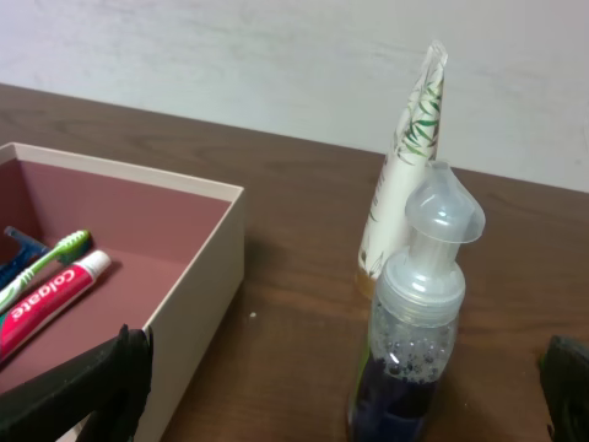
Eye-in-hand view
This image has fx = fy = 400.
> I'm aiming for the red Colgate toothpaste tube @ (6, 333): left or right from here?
left
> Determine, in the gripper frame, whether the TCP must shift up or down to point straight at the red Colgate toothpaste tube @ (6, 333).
down
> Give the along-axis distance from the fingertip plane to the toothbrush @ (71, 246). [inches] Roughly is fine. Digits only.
8
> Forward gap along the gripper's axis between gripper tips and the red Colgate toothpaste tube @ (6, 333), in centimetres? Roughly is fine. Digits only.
12
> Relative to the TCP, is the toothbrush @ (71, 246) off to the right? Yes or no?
No
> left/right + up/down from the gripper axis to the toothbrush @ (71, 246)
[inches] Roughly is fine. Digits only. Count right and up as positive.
-9, -3
